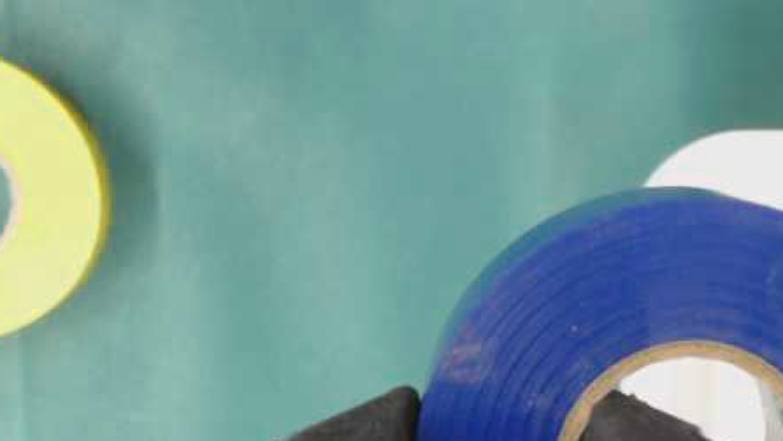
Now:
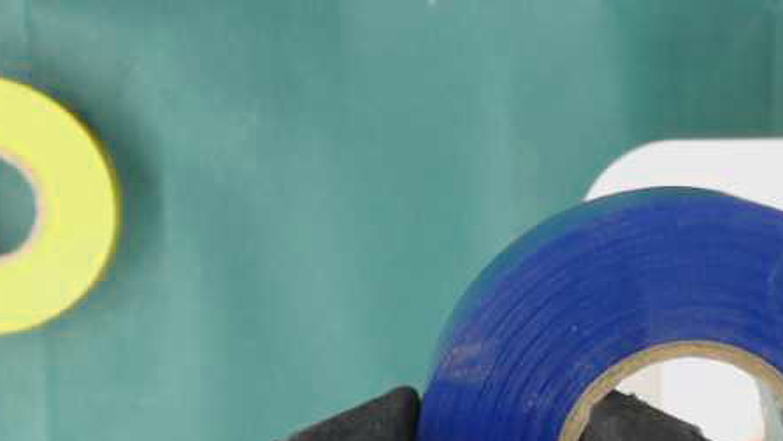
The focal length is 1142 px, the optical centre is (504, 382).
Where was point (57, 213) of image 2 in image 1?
[35, 205]
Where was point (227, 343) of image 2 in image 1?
[228, 353]
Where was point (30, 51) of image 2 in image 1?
[8, 19]
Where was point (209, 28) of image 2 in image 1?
out of view
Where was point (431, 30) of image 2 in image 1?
[465, 1]
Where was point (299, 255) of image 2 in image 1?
[311, 255]
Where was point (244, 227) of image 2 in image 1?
[250, 223]
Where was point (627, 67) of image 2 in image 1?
[688, 47]
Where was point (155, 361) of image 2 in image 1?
[147, 371]
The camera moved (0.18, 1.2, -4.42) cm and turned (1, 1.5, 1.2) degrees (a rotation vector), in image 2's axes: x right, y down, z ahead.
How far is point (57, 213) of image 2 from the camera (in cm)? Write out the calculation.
In image 1: (35, 205)
Lens distortion: small
With the camera's turn undone = (35, 205) rotated by (-1, -1.5, -1.2) degrees = (-3, 234)
Shift in x = -3 - 57 = -60 px
Pixels from centre = -3 - 504 = -507 px
Depth = (focal length × move right - pixels from centre × move ahead) / shift = (1142 × 0.18 - (-507) × (-4.42)) / (-60) = (205.56 - 2240.94) / (-60) = -2035.38 / (-60) = 33.9 cm
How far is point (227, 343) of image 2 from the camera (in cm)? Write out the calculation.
In image 1: (228, 353)
Lens distortion: small
With the camera's turn undone = (228, 353) rotated by (-1, -1.5, -1.2) degrees = (196, 379)
Shift in y = 379 - 343 = 36 px
Pixels from centre = 379 - 382 = -3 px
Depth = (focal length × move down - pixels from centre × move ahead) / shift = (1142 × 1.2 - (-3) × (-4.42)) / 36 = (1370.4 - 13.26) / 36 = 1357.14 / 36 = 37.7 cm
